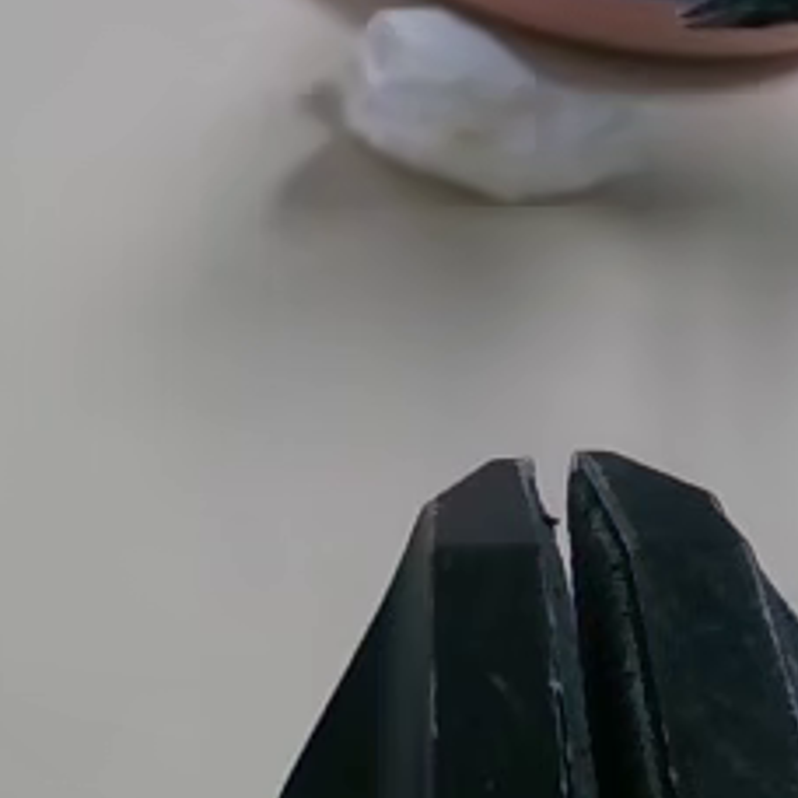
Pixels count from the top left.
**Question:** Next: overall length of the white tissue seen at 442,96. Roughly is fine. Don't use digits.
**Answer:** seven centimetres

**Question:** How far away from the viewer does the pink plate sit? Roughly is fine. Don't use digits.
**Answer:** thirty-six centimetres

